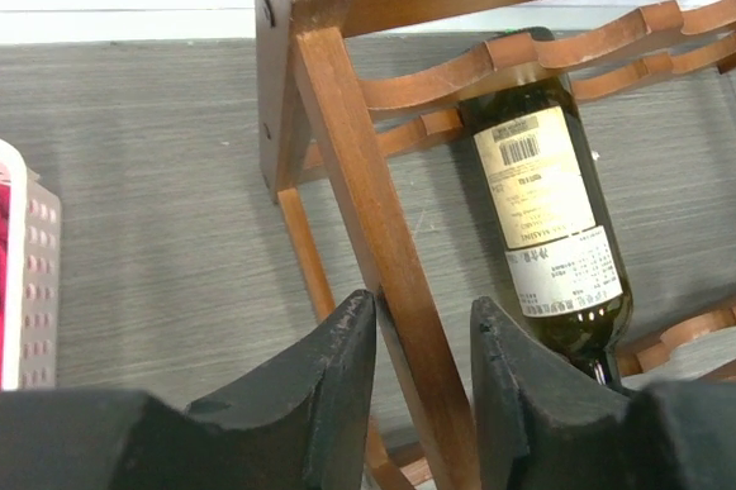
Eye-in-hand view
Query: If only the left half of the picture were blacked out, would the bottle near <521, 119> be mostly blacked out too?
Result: no
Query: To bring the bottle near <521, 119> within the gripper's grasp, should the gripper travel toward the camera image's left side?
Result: no
